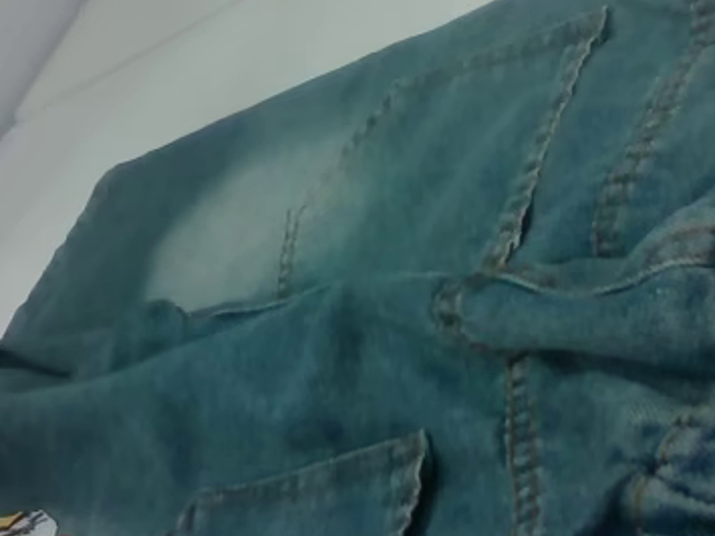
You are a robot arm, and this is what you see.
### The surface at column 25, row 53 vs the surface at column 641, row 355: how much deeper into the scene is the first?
around 75.3cm

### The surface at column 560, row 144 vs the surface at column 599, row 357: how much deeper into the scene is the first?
around 8.0cm

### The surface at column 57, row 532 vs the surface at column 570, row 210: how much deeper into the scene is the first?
around 14.1cm

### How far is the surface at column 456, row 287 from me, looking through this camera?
around 31.0cm

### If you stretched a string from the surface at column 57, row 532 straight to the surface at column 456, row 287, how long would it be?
around 23.6cm

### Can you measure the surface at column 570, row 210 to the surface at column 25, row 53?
around 78.3cm

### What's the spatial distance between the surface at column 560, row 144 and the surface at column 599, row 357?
around 9.8cm

